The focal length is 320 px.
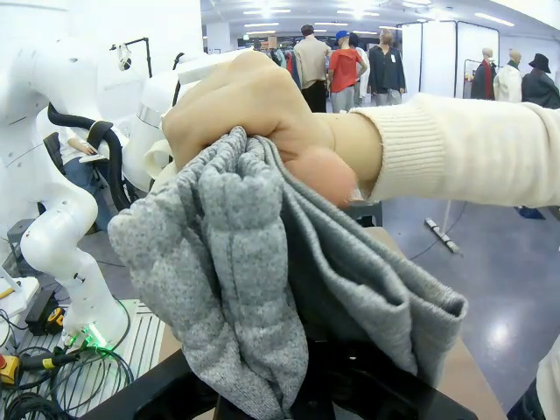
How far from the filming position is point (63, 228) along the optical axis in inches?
22.73

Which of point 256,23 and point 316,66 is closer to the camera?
point 316,66

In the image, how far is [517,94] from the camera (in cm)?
262.5

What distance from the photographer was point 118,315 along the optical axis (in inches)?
30.17

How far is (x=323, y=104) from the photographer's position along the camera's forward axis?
4.034m

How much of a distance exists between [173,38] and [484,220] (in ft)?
12.905

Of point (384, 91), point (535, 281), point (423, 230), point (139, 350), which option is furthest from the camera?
point (384, 91)

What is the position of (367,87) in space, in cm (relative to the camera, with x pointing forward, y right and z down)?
(412.8, 123.3, -186.6)

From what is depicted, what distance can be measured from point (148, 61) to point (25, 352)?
219.3 centimetres

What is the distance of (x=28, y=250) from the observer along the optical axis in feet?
1.609

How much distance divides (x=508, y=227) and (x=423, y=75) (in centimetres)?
373.7

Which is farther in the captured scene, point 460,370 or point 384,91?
point 384,91

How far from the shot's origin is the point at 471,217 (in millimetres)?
2598

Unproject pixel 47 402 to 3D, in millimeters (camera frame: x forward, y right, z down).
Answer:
(513, -557, 438)

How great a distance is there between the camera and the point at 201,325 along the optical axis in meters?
0.077

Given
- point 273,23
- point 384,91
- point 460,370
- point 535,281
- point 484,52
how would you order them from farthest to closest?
point 273,23 > point 384,91 > point 484,52 > point 535,281 > point 460,370

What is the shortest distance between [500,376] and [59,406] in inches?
72.43

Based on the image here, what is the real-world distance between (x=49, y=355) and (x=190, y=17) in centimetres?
392.4

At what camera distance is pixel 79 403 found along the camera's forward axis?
55.3cm

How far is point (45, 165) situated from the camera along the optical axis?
54.7 cm

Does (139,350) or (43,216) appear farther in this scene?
(139,350)

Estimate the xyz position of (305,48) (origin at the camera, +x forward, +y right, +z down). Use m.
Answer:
(3.721, 0.324, -2.227)

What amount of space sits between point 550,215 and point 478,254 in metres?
1.398
